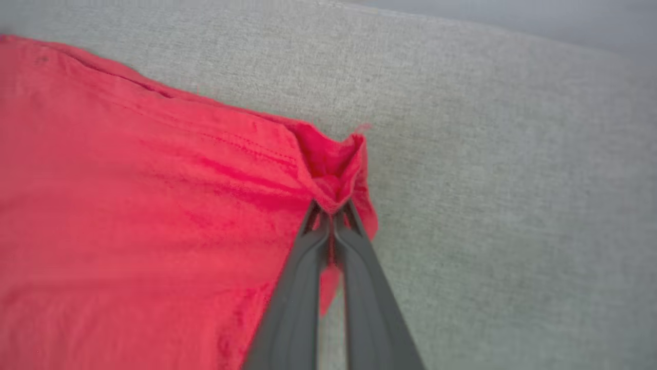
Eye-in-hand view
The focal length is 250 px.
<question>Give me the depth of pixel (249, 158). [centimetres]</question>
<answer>Around 15.3 cm</answer>
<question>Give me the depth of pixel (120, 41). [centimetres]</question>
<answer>Around 17.1 cm</answer>
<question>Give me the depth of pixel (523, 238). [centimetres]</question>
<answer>Around 13.4 cm</answer>
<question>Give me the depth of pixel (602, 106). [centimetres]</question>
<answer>Around 14.5 cm</answer>
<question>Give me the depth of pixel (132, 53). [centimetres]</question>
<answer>Around 16.9 cm</answer>
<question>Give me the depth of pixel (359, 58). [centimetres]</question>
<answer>Around 15.8 cm</answer>
